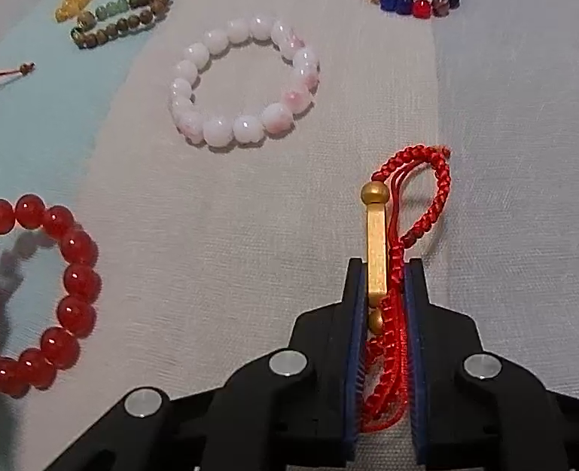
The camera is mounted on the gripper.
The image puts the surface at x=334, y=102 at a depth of 183 mm.
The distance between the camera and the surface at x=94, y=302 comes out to 158 mm.
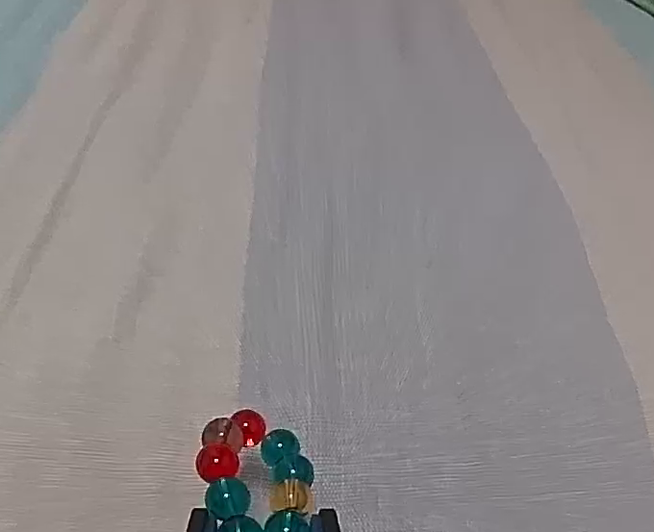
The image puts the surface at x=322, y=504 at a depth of 166 mm.
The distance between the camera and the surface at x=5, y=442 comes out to 168 mm.
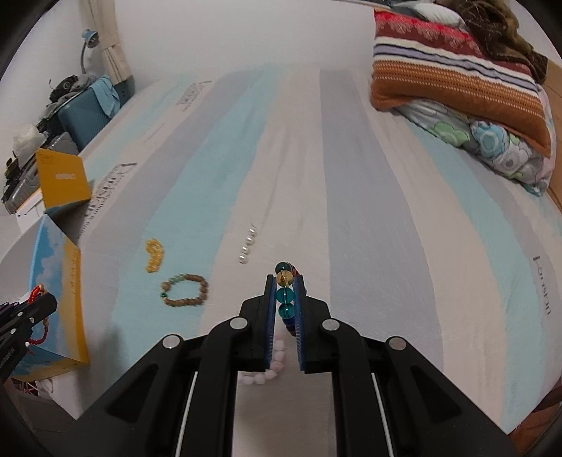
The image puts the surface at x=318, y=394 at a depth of 175 mm.
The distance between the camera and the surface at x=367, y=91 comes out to 671 mm.
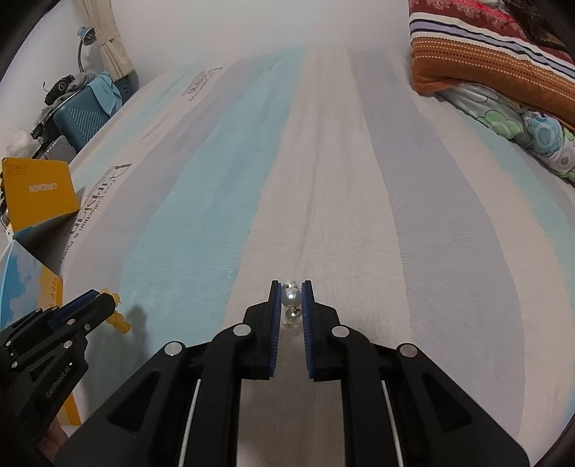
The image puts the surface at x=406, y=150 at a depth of 296 mm.
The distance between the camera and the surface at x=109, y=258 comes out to 217 mm.
